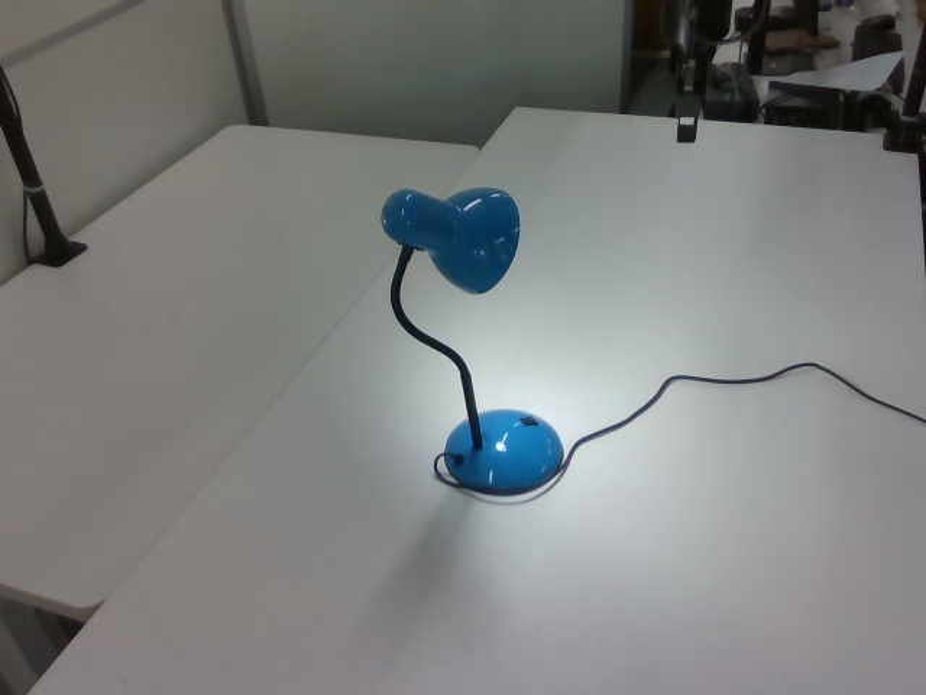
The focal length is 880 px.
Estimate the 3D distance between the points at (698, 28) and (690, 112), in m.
0.10
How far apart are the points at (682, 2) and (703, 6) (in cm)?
2.7
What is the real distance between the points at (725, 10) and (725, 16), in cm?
0.6
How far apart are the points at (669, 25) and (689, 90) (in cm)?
7.3
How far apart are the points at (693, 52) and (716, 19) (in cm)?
4.0
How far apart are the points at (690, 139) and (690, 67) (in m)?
0.10
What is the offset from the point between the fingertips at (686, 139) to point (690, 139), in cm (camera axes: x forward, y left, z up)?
-1.5, -0.1, -0.4
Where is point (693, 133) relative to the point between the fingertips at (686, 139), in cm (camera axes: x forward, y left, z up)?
-1.5, -0.5, 0.3
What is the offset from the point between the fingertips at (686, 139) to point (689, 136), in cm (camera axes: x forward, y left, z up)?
-1.8, 0.1, -0.1
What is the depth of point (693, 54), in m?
0.96
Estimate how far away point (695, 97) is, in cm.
97.2
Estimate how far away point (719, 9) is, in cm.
93.7
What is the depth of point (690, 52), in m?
0.96
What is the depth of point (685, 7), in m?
0.94
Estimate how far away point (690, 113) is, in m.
1.01
